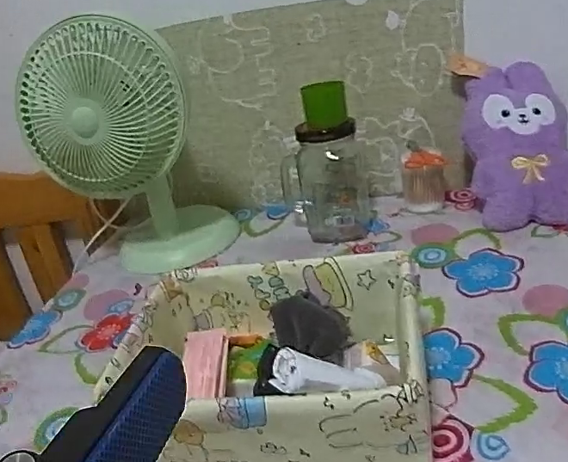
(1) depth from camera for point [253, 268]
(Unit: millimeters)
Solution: 409 millimeters
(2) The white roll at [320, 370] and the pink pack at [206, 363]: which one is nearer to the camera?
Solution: the white roll
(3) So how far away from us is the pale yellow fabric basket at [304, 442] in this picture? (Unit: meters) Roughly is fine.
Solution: 0.28 meters
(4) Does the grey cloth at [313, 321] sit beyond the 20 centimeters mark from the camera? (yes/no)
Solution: yes
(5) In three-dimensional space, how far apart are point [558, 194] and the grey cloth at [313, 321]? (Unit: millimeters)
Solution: 359 millimeters
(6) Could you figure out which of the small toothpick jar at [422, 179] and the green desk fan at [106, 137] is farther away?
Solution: the small toothpick jar
